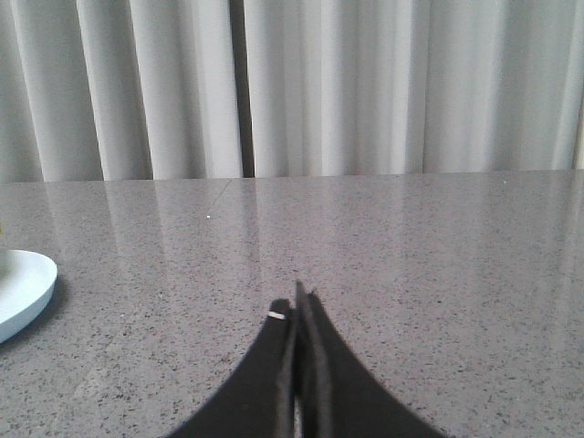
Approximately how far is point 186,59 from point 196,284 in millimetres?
479

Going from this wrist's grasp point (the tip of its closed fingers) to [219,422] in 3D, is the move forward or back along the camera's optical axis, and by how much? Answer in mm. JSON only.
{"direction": "back", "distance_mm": 52}

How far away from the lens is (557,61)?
682 millimetres

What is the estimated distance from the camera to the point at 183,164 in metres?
0.797

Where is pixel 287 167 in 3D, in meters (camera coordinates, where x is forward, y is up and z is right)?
(0.771, 0.070, -0.002)

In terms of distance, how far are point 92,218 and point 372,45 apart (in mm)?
480

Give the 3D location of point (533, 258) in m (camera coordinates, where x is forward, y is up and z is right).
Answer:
(0.416, -0.046, 0.224)

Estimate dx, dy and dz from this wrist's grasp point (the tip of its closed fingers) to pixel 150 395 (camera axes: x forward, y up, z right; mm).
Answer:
(146, -77, -84)

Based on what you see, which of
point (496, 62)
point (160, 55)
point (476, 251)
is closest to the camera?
point (476, 251)

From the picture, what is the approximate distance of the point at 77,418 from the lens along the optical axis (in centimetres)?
24.9

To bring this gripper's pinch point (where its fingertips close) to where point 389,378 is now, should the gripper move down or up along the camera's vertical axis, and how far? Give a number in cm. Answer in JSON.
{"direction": "down", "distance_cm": 6.9}

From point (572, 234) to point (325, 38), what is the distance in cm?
42.5

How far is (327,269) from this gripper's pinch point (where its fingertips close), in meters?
0.296

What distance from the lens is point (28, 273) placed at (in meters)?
0.410

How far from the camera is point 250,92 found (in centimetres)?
73.3

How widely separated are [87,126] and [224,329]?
59.3 cm

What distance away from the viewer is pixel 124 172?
79.1 centimetres

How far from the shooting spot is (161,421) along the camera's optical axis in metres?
0.244

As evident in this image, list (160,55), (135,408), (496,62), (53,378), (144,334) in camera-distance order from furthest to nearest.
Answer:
(160,55)
(496,62)
(144,334)
(53,378)
(135,408)

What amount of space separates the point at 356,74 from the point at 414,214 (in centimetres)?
27.8

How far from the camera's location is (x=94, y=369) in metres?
0.289

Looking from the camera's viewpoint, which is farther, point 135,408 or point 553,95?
point 553,95

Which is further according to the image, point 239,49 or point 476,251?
point 239,49

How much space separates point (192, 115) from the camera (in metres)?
0.779

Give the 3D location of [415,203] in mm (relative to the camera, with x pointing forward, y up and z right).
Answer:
(593, 7, 167)

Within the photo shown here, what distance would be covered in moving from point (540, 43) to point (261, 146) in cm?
45.5

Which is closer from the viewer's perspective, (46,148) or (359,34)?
(359,34)
